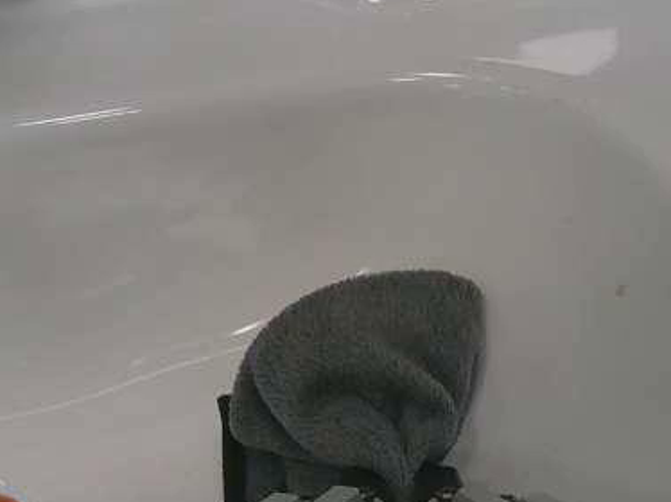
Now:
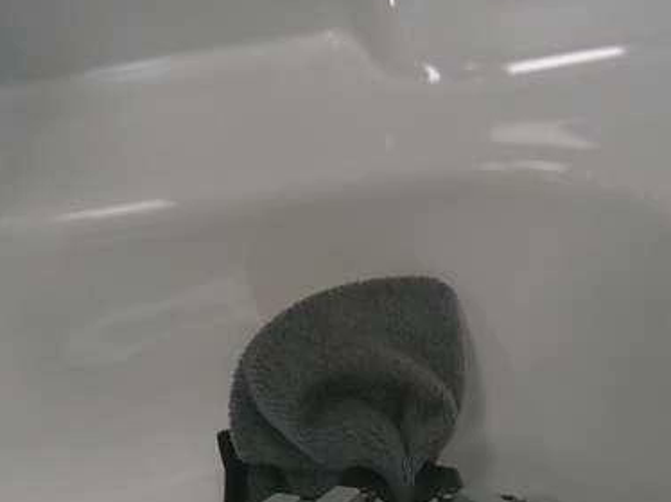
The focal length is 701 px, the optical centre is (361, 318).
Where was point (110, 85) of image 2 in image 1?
[63, 9]
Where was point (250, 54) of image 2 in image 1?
out of view
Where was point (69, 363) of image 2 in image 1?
[21, 273]
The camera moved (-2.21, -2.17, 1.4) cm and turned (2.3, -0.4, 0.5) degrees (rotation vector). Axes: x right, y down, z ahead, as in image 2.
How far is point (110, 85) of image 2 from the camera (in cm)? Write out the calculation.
In image 1: (63, 9)
Lens distortion: small
Without the rotation = (63, 9) rotated by (-2.3, 0.4, -0.5) degrees = (71, 45)
Disparity in y = 45 − 85 = -40 px
Pixels from centre = 45 − 318 = -273 px
Depth = (focal length × move down − pixels from centre × move ahead) ÷ disparity = (701 × (-2.17) − (-273) × 1.4) ÷ (-40) = (-1521.17 − (-382.2)) ÷ (-40) = -1138.97 ÷ (-40) = 28.5 cm
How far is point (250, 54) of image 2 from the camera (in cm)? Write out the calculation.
In image 1: out of view, so can't triangulate
Depth by eye ≈ 28.5 cm
